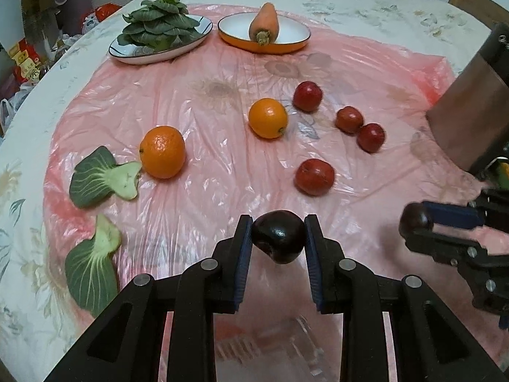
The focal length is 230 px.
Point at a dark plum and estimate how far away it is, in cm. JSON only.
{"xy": [279, 235], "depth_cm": 10.3}
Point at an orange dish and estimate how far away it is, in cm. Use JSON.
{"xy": [297, 43], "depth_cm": 33.3}
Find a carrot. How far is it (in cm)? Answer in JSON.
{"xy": [263, 22], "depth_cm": 30.7}
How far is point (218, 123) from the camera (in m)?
0.22
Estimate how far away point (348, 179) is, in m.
0.21
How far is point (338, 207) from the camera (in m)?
0.19
